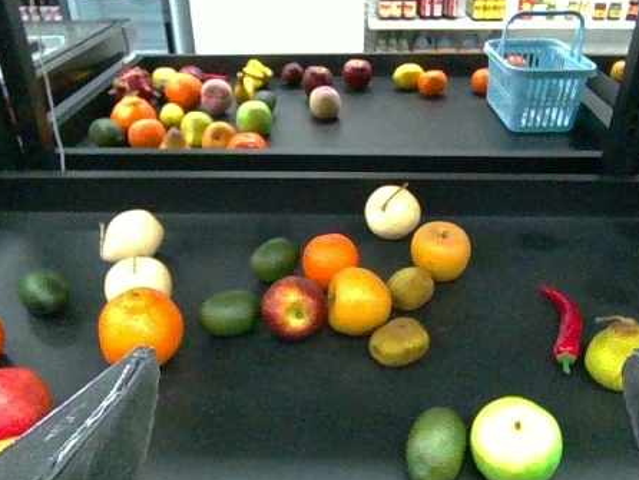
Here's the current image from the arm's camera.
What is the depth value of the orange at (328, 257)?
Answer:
~78.3 centimeters
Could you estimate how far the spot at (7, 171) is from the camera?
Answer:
~101.5 centimeters
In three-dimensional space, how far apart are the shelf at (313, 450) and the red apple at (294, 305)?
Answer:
~17.6 centimeters
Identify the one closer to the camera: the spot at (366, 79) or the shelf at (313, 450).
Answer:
the shelf at (313, 450)
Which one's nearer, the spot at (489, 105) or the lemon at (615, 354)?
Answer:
the lemon at (615, 354)
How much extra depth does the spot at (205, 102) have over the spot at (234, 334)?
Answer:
~72.8 centimeters
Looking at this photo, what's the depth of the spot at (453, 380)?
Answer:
~65.5 centimeters
